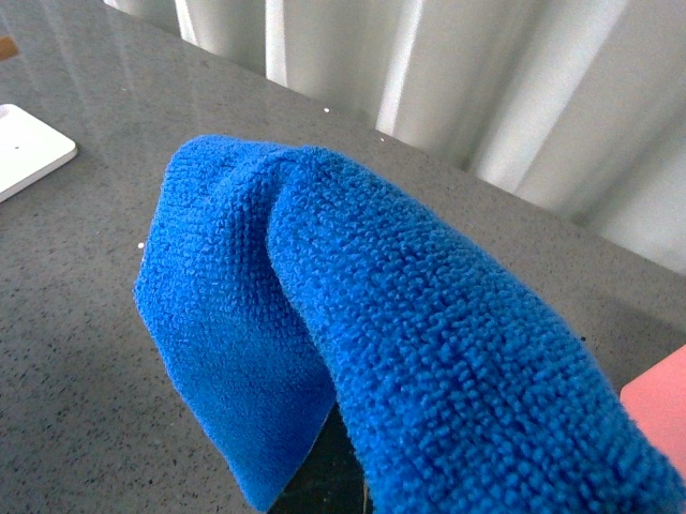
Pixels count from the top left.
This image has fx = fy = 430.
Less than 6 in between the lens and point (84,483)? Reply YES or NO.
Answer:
NO.
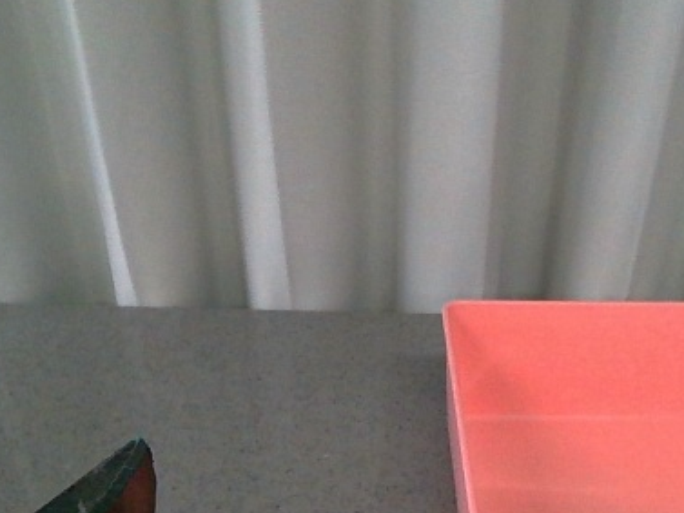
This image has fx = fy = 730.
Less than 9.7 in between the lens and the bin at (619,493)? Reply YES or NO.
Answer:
NO.
